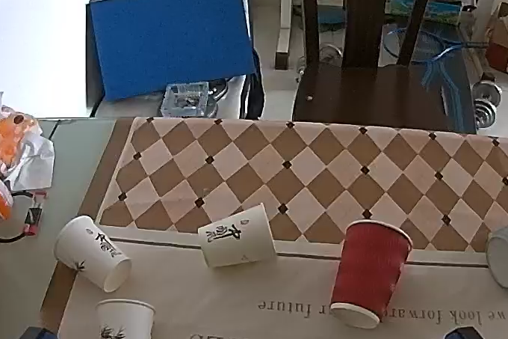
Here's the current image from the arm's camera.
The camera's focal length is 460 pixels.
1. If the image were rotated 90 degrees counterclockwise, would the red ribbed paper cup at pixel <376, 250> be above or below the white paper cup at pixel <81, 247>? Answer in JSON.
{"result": "above"}
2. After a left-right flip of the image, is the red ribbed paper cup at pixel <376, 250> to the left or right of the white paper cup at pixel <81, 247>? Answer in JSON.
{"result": "left"}
